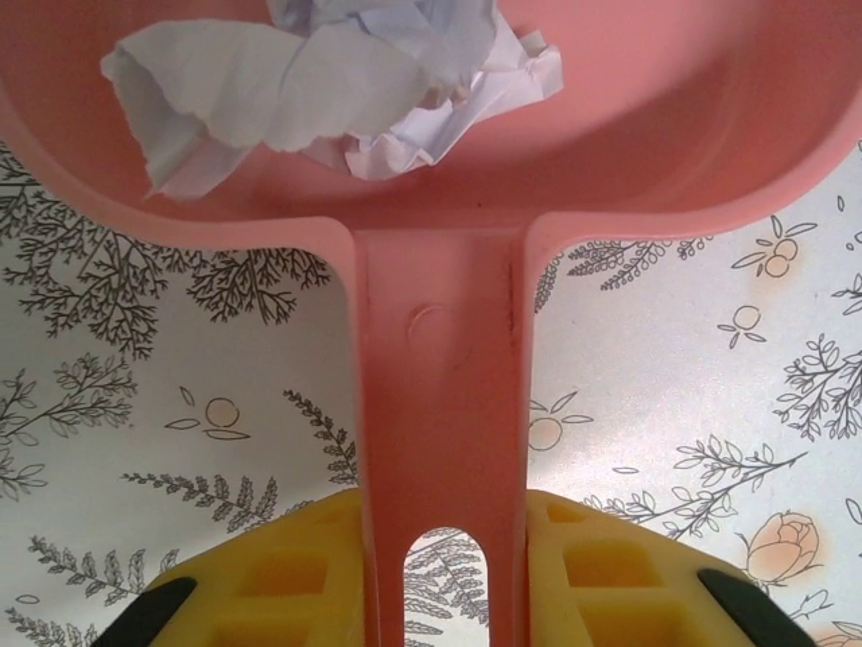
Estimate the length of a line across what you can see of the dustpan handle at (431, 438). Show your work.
True size ≈ 2.4 cm
Edge pixels: (358, 438), (525, 438)
Size in pixels = 525 − 358 = 167 px
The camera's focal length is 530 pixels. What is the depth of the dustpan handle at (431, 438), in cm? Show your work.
Distance = focal length × true size ÷ size in pixels = 530 × 2.4 ÷ 167 = 7.6 cm
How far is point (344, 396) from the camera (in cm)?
11.9
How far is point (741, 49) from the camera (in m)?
0.098
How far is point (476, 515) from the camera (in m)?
0.077
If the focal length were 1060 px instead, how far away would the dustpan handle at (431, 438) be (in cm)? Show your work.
Distance = focal length × true size ÷ size in pixels = 1060 × 2.4 ÷ 167 = 15.2 cm
